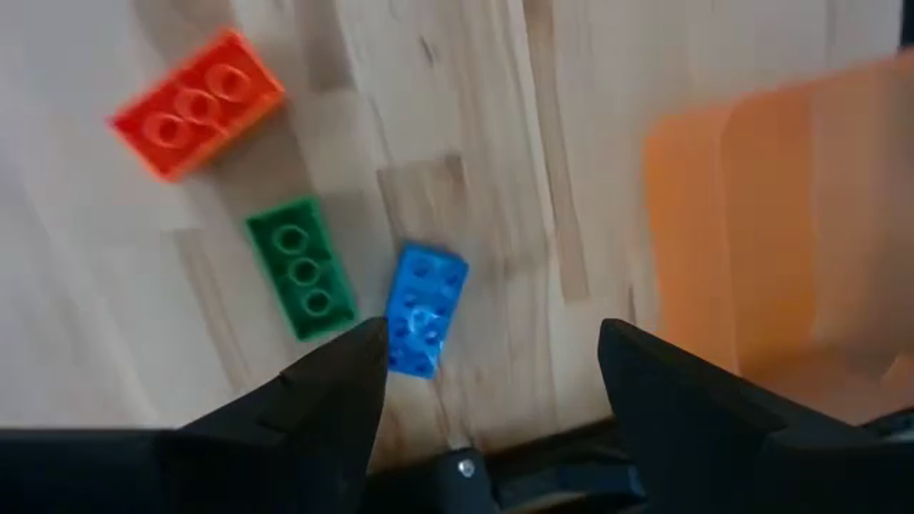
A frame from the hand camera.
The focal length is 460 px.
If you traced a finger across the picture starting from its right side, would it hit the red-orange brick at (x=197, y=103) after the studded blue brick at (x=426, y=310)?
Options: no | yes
yes

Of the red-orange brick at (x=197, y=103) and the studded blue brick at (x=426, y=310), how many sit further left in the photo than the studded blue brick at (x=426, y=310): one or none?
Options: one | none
one

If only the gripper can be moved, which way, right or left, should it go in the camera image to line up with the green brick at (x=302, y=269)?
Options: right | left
left

